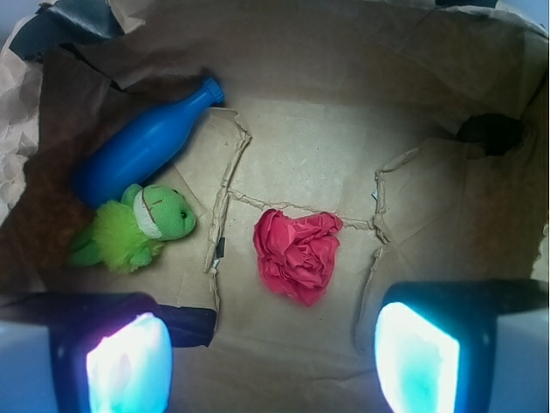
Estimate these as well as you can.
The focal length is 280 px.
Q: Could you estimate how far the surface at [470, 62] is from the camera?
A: 11.1 centimetres
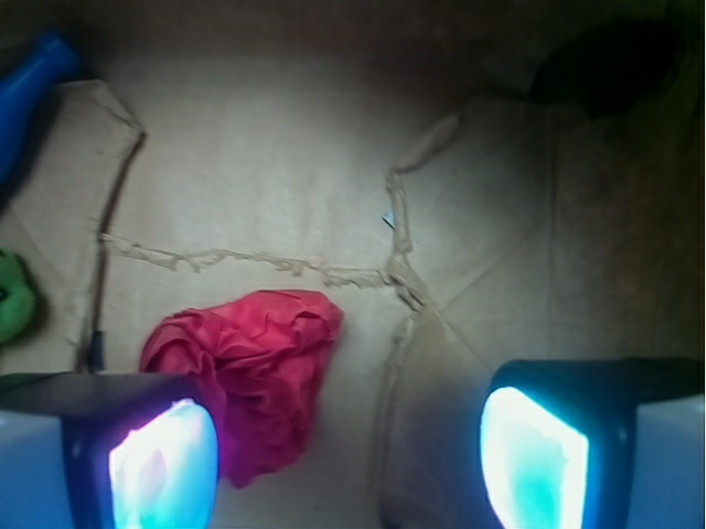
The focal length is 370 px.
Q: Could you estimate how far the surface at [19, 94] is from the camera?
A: 10.7 centimetres
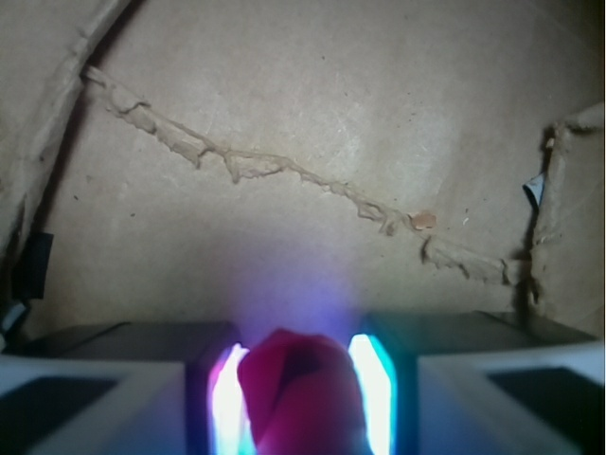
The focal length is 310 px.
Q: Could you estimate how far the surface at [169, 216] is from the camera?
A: 6.2 centimetres
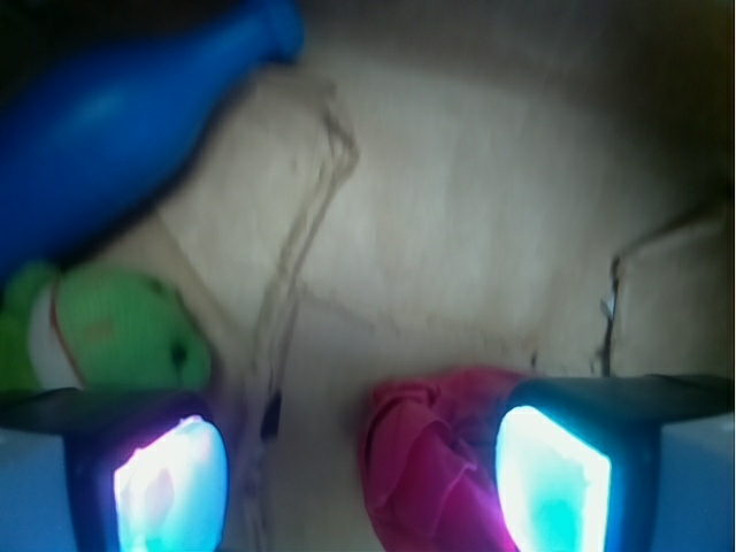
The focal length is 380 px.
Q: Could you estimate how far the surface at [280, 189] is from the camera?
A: 10.5 centimetres
